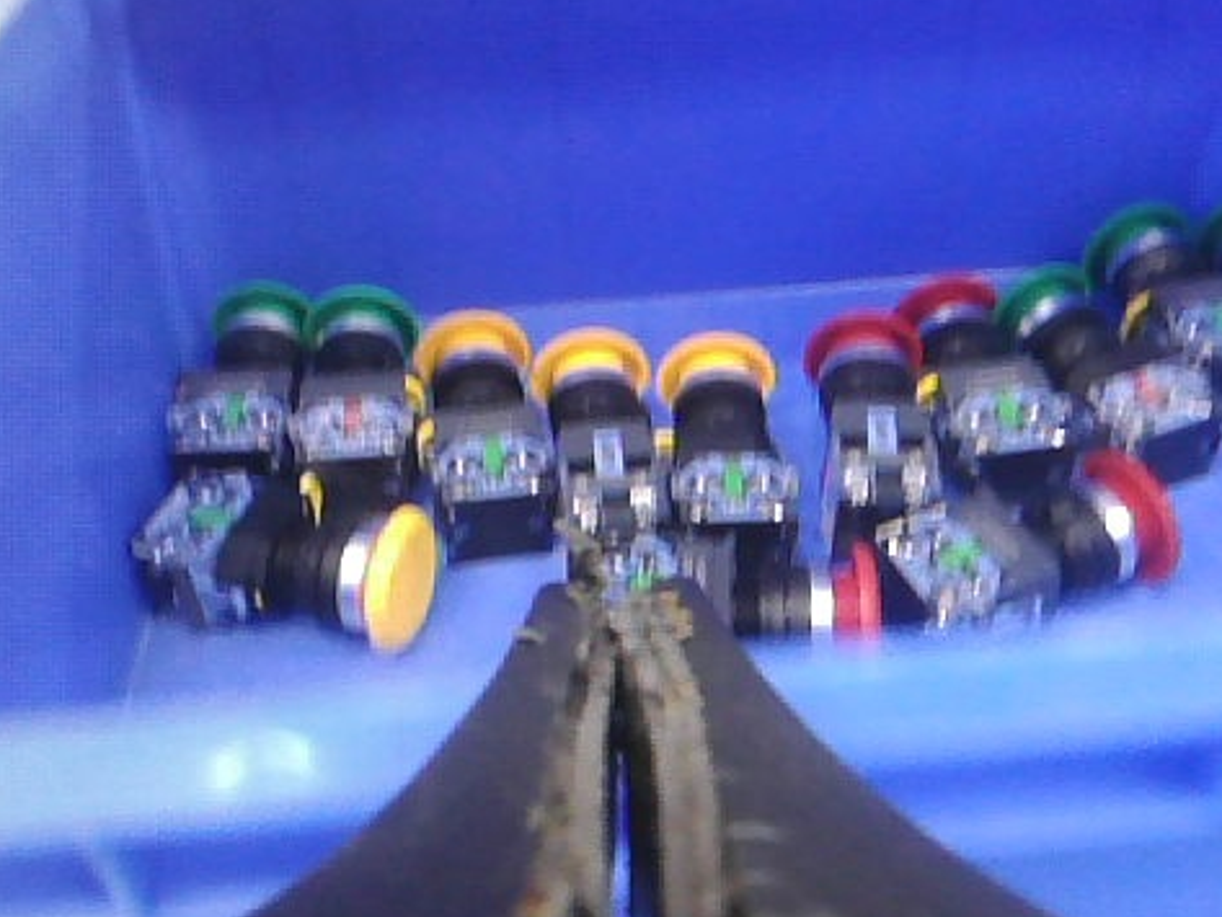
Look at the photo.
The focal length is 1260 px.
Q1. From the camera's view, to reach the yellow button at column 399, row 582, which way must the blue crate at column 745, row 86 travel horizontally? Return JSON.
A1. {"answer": "left"}

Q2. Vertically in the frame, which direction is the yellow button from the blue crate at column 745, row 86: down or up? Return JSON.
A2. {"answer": "down"}

